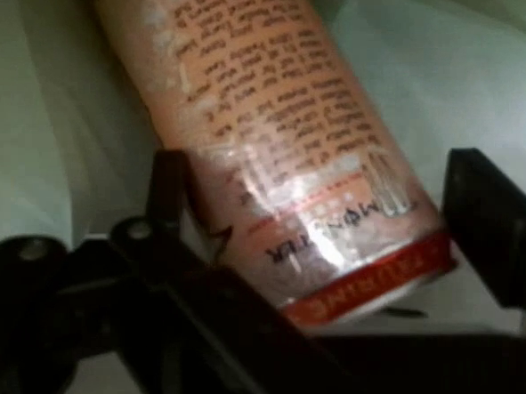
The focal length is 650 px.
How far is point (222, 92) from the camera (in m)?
0.146
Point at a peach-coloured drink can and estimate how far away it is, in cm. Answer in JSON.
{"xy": [312, 203], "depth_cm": 13.6}
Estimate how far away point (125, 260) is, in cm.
11.4
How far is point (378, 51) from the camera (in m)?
0.202
